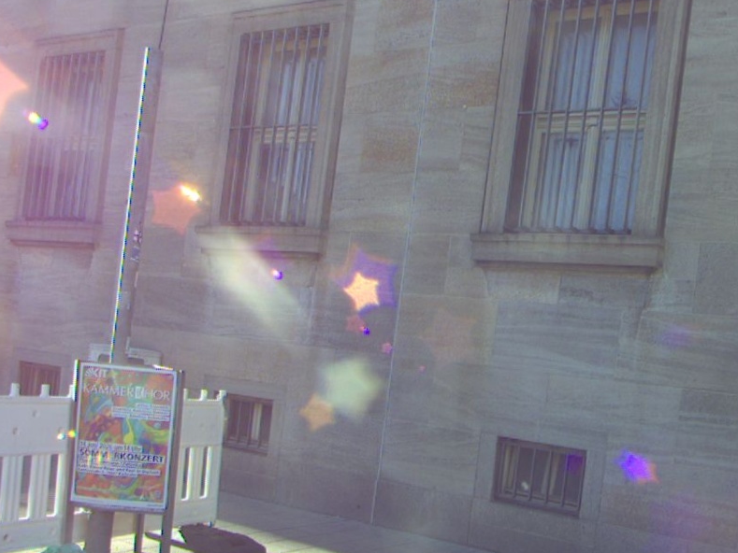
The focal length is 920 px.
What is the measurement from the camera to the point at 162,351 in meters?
10.2

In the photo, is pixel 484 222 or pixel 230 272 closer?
pixel 484 222

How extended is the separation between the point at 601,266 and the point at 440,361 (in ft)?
5.55

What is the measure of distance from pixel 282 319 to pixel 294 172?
140cm

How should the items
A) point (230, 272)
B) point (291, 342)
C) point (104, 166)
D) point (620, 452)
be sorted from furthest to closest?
point (104, 166)
point (230, 272)
point (291, 342)
point (620, 452)

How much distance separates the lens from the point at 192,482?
6.90m

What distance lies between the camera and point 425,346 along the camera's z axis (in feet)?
26.9

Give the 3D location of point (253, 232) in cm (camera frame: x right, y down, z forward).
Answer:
(-113, -40, 948)

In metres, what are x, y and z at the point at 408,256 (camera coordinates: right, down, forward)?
(0.37, -0.17, 8.43)

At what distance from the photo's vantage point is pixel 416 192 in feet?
28.0

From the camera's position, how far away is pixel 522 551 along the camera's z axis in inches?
286

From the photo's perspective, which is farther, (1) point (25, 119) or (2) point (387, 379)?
(1) point (25, 119)

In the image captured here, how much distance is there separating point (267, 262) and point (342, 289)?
1.00m

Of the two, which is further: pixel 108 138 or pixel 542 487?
pixel 108 138

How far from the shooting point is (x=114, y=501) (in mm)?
5826

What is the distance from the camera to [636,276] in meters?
7.11

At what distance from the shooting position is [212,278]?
9877mm

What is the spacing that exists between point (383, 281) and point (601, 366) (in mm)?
2299

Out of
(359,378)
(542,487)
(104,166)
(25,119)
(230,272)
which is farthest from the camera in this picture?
(25,119)

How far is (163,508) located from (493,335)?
10.4ft

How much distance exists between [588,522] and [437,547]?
1308 millimetres

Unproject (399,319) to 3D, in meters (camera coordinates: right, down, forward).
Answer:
(0.30, 0.38, 8.40)

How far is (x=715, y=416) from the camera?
21.6 ft
